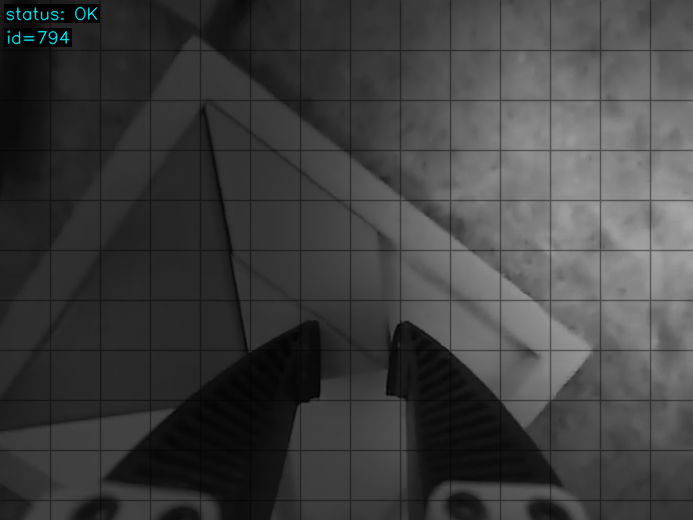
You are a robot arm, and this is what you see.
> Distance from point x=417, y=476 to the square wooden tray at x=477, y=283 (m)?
0.058
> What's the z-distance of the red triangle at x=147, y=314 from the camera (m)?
0.127
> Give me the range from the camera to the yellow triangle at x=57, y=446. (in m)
0.134
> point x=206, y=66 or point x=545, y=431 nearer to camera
point x=206, y=66
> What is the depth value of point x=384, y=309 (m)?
0.132
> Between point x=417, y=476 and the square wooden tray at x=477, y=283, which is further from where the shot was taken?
square wooden tray at x=477, y=283
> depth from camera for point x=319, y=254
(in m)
0.127
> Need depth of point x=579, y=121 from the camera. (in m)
0.126
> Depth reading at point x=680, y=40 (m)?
0.122
